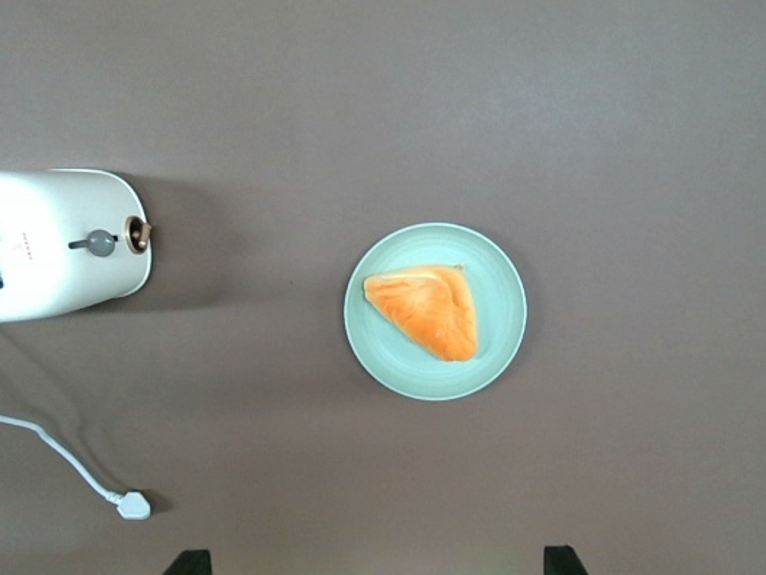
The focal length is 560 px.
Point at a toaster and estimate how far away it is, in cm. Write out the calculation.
Location: (64, 262)
Endpoints: (46, 171), (50, 316)
Apparent size = sqrt((50 - 46)^2 + (316 - 171)^2) = 145 px
Actual size: about 12.9 cm
Distance = focal length * actual size / apparent size = 560 * 12.9 / 145 = 49.8 cm
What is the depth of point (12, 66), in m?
0.581
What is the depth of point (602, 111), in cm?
57.3
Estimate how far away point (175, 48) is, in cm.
57.1
